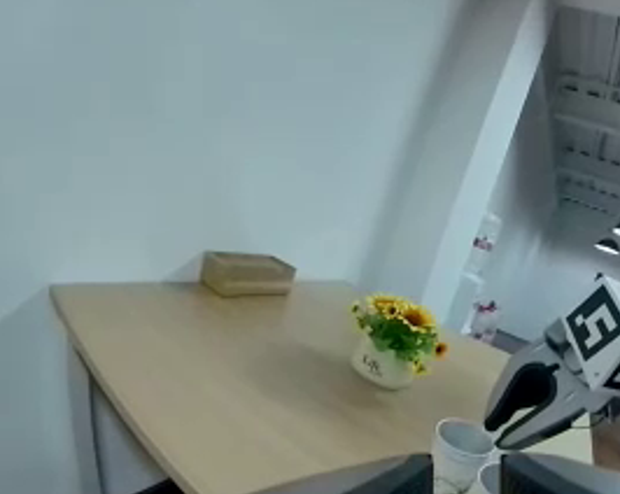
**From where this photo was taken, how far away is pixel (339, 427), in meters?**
roughly 0.489m

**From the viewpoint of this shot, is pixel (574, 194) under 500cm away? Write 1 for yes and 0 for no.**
1

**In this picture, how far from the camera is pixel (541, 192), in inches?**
roughly 132.9in

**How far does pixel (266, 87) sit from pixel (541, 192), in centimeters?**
roughly 365.5cm

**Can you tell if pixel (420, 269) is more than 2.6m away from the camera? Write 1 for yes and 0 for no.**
0

